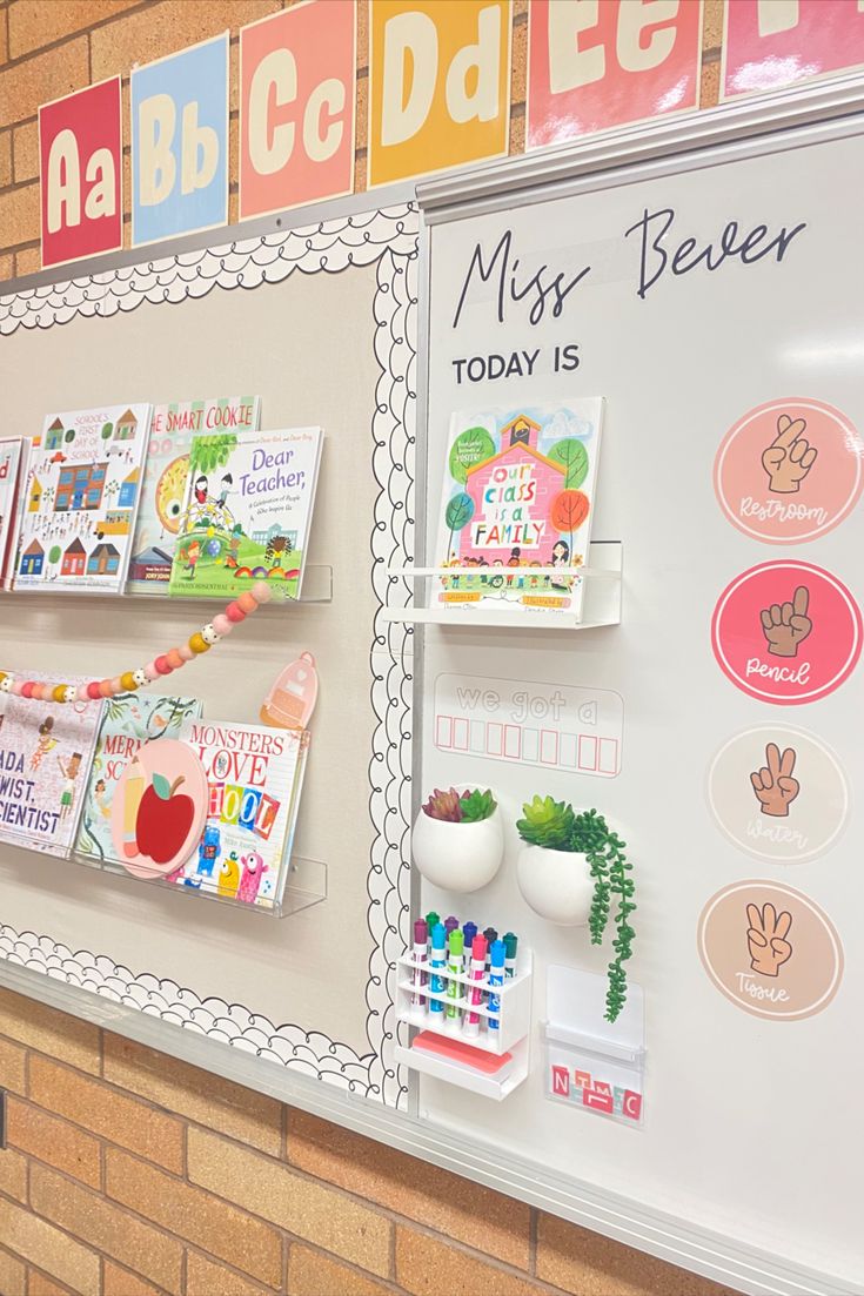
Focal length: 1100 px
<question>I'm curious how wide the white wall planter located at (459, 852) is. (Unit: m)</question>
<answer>0.11 m</answer>
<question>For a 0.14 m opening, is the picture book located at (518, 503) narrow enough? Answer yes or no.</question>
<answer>no</answer>
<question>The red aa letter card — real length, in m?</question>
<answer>0.28 m</answer>
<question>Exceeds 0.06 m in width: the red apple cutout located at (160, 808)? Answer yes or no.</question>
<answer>yes</answer>
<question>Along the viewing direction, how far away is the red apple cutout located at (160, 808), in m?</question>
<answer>1.65 m</answer>
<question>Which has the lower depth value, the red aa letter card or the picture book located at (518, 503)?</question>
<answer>the picture book</answer>
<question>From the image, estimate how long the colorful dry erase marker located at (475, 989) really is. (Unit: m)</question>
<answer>0.13 m</answer>
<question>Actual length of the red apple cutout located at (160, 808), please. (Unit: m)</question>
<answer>0.21 m</answer>
